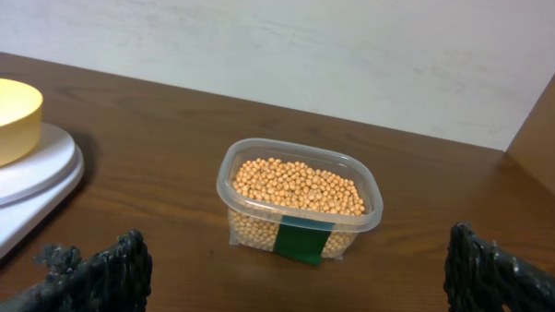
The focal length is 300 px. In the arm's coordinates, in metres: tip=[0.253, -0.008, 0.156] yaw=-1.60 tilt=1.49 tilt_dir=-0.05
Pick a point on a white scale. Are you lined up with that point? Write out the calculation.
White scale: pixel (41, 176)
Spot straight below the gripper: below the image
Offset right in the image ≈ -0.213 m
Offset up in the image ≈ 0.163 m
Image right, in the arm's axes = (cos(yaw), sin(yaw)) = (cos(-1.60), sin(-1.60)) = (-0.029, -1.000)
Image up, in the arm's axes = (-sin(yaw), cos(yaw)) = (1.000, -0.029)
Move = offset right × image right + offset up × image up = -0.213 × (-0.029, -1.000) + 0.163 × (1.000, -0.029) = (0.169, 0.208) m
New position = tip + move = (0.253, -0.008) + (0.169, 0.208) = (0.422, 0.200) m
Length of the move = √(0.169² + 0.208²) = 0.268 m
Lined up (within 0.02 m)? 0.268 ≥ 0.02, so no
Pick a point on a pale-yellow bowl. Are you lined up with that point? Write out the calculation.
Pale-yellow bowl: pixel (21, 97)
Spot straight below the gripper: below the image
Offset right in the image ≈ -0.268 m
Offset up in the image ≈ 0.226 m
Image right, in the arm's axes = (cos(yaw), sin(yaw)) = (cos(-1.60), sin(-1.60)) = (-0.029, -1.000)
Image up, in the arm's axes = (-sin(yaw), cos(yaw)) = (1.000, -0.029)
Move = offset right × image right + offset up × image up = -0.268 × (-0.029, -1.000) + 0.226 × (1.000, -0.029) = (0.234, 0.261) m
New position = tip + move = (0.253, -0.008) + (0.234, 0.261) = (0.487, 0.253) m
Length of the move = √(0.234² + 0.261²) = 0.351 m
Lined up (within 0.02 m)? 0.351 ≥ 0.02, so no
